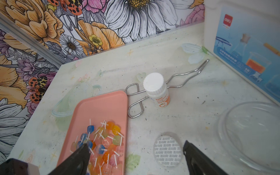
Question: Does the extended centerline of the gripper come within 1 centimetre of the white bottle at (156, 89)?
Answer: no

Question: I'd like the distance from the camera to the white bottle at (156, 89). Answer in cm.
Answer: approximately 18.2 centimetres

